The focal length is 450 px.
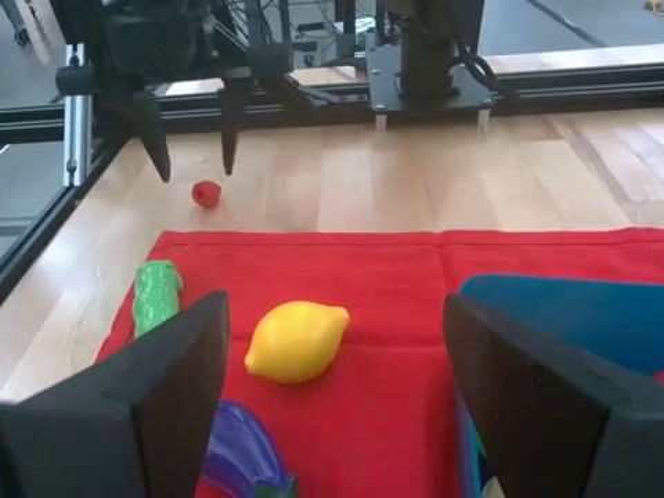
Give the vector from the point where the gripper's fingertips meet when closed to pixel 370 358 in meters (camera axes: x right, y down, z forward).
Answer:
(0.020, 0.047, 0.156)

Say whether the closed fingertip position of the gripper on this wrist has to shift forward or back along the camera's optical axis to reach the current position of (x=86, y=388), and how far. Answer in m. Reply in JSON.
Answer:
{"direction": "back", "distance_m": 0.050}

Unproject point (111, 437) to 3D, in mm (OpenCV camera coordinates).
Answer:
(-27, 23, 52)

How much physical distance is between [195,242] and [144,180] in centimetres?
13.1

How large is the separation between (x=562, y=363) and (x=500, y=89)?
0.475m

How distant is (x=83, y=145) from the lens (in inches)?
17.20

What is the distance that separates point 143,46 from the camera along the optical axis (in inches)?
11.14

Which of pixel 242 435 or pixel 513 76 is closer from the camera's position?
pixel 242 435

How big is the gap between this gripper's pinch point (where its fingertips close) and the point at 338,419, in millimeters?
147

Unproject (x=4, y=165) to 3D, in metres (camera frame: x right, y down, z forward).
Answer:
(-1.697, -0.435, 2.172)

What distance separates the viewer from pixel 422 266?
0.320 meters

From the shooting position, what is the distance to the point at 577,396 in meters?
0.065

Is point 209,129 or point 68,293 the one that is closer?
point 68,293

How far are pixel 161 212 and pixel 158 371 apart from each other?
1.156 ft

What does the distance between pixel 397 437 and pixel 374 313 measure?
0.268ft

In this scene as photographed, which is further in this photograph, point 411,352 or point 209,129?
point 209,129

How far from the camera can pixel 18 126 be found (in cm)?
50.8

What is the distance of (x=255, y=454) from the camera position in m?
0.198

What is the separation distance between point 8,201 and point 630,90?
225.1cm

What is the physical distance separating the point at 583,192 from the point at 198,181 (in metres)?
0.338

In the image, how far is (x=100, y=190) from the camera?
0.426 metres

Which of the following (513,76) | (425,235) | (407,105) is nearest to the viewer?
(425,235)

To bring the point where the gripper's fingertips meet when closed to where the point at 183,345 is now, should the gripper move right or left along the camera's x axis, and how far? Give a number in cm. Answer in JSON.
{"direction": "left", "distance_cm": 2.7}

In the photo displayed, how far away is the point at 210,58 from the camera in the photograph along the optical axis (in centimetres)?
30.2

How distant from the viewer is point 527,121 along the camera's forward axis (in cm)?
48.2

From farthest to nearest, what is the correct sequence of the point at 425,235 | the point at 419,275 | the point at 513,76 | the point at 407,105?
the point at 513,76 > the point at 407,105 > the point at 425,235 > the point at 419,275

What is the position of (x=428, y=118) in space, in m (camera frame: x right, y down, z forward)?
(0.102, -0.141, 0.489)
